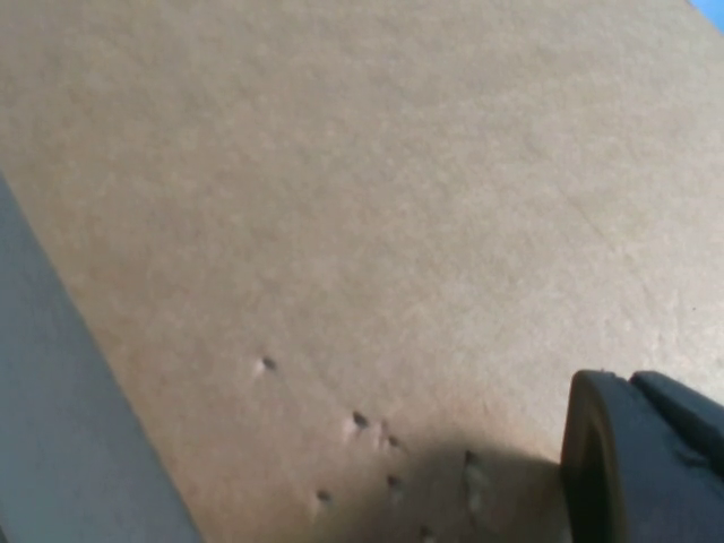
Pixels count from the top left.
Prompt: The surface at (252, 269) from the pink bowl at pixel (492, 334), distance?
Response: I don't see a pink bowl.

Prompt: Give a pixel on the cardboard, and its distance along the optical axis in inches.
Response: (362, 423), 4.3 in

